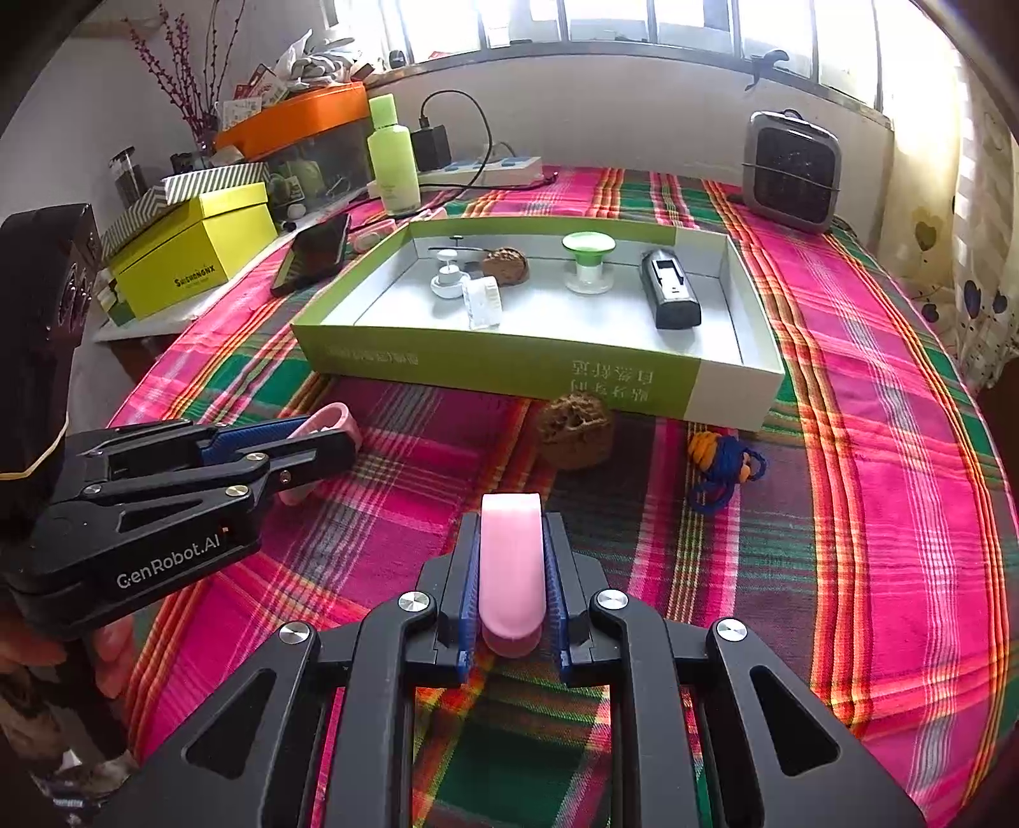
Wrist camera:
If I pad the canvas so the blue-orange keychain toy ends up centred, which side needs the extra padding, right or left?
Right
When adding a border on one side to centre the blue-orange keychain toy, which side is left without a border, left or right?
Left
